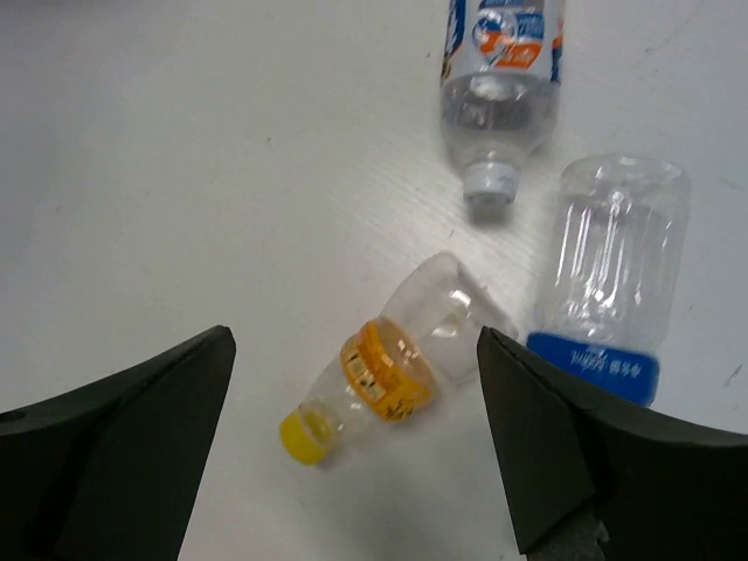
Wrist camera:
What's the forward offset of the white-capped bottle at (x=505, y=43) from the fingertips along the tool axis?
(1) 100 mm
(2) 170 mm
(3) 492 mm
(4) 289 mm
2
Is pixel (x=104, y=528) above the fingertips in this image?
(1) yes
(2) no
2
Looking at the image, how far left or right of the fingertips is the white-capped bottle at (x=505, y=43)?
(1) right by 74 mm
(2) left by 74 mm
1
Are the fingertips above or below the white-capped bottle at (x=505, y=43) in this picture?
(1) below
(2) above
1
